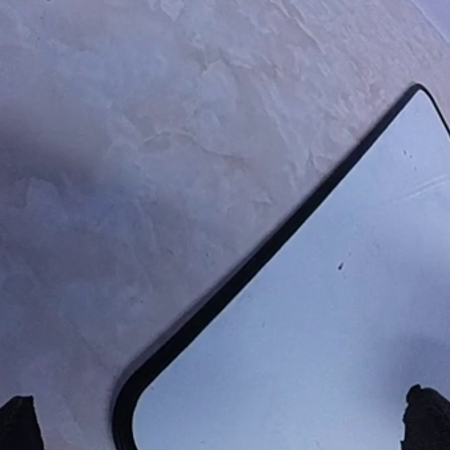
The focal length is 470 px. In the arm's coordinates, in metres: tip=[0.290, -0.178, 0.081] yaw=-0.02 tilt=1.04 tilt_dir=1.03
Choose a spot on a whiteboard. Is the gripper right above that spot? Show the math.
Whiteboard: at (380, 294)
Going straight down, the gripper lands at: (83, 403)
Offset right in the picture ≈ 0.187 m
Offset up in the picture ≈ 0.054 m
Picture right, in the arm's axes = (cos(yaw), sin(yaw)) = (cos(-0.02), sin(-0.02)) = (1.000, -0.020)
Picture up, in the arm's axes = (-sin(yaw), cos(yaw)) = (0.020, 1.000)
Move = offset right * picture right + offset up * picture up = 0.187 * (1.000, -0.020) + 0.054 * (0.020, 1.000) = (0.188, 0.050) m
Goal = tip + move = (0.290, -0.178) + (0.188, 0.050) = (0.478, -0.128) m
Length of the move = sqrt(0.188^2 + 0.050^2) = 0.195 m
Lined up (within 0.02 m)? 0.195 >= 0.02, so no
